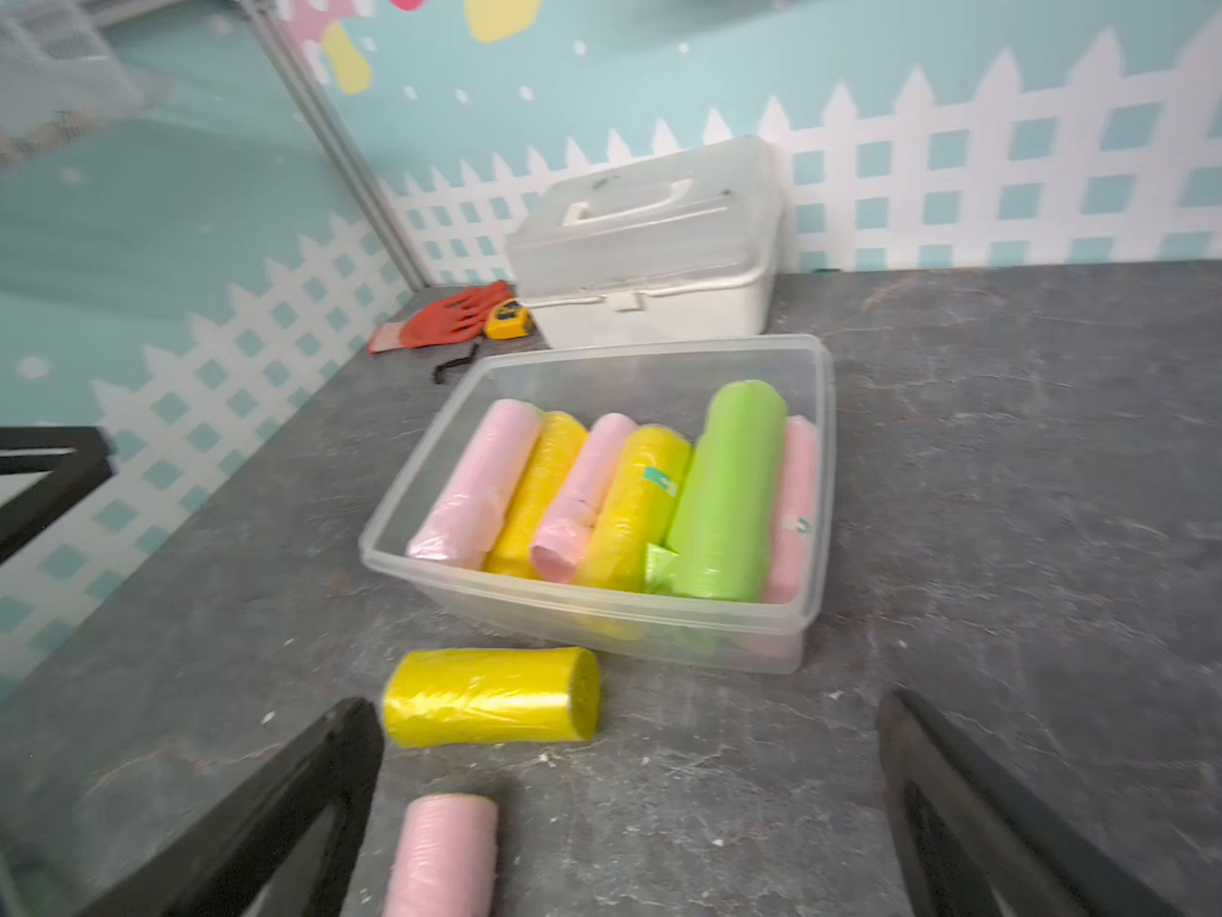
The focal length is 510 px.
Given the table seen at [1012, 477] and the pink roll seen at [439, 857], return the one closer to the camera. The pink roll, it seems.
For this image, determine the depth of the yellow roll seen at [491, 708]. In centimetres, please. It's 30.2 centimetres away.
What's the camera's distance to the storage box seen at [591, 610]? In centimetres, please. 27.3 centimetres or so.
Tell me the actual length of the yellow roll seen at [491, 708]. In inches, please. 5.4 inches.
